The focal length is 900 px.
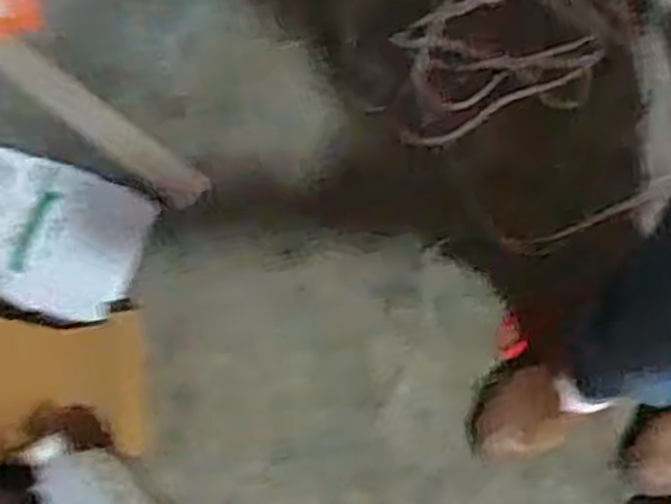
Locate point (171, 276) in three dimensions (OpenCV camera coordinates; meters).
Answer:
(-0.215, 0.034, 1.204)

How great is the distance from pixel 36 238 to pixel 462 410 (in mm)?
609

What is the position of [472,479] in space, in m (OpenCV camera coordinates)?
(0.168, 0.278, 1.082)

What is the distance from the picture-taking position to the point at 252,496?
1.080 m

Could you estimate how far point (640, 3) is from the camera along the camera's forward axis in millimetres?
1308

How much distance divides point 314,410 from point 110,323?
28.0 cm

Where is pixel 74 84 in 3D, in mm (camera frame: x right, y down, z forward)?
(-358, -230, 1281)

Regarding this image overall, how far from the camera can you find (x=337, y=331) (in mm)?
1172

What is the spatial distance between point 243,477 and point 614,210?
22.99 inches

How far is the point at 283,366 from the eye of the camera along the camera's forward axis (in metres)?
1.132

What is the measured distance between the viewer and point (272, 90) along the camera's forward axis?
130.5 cm

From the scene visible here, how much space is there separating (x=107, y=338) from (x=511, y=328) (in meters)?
0.514

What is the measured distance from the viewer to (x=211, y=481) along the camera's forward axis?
1081 millimetres

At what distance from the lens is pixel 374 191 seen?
1322mm

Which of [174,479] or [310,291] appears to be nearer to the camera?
[174,479]

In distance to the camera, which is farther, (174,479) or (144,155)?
(144,155)

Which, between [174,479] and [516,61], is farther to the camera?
[516,61]

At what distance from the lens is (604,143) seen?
4.390 feet

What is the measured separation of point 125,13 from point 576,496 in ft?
2.978

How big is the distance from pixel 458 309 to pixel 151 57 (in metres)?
0.564

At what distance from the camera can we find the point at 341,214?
4.330 feet
